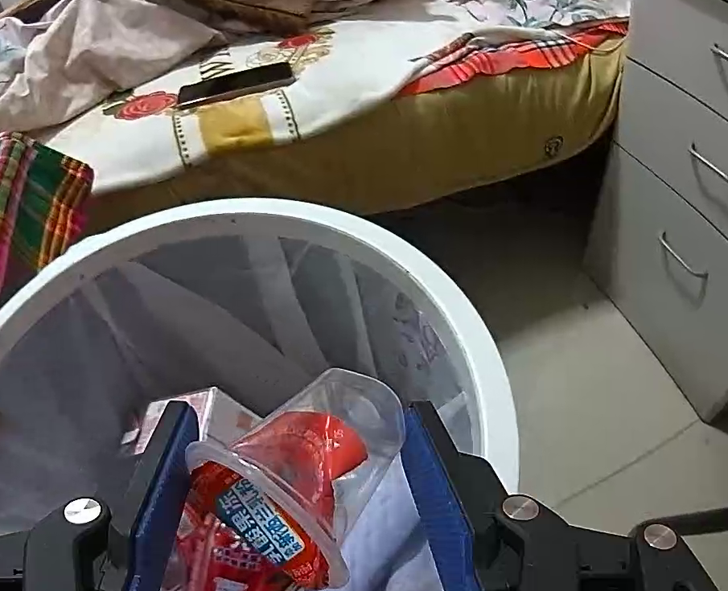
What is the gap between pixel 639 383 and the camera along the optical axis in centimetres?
69.6

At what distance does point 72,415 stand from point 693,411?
81.4 centimetres

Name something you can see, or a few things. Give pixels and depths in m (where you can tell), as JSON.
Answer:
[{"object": "plastic cup", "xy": [297, 482]}, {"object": "white bin", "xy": [475, 354], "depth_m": 0.163}]

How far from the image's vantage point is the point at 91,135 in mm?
562

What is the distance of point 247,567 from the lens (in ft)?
0.549

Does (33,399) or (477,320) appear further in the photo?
(33,399)

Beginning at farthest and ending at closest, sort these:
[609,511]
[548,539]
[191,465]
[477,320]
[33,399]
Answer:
[609,511] > [33,399] > [477,320] > [191,465] > [548,539]

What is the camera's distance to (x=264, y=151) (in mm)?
538

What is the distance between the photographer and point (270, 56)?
0.667m

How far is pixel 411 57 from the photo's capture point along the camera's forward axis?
0.613m

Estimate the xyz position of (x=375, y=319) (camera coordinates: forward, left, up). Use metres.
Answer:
(0.228, -0.005, -0.011)

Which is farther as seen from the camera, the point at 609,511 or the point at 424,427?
the point at 609,511

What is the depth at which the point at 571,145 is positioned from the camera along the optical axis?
0.654m

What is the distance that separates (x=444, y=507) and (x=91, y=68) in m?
0.787

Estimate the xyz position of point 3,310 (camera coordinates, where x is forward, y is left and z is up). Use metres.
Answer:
(0.199, 0.177, -0.008)

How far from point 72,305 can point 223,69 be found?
1.814 feet

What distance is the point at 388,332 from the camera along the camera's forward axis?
226mm

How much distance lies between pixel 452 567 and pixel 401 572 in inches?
4.89
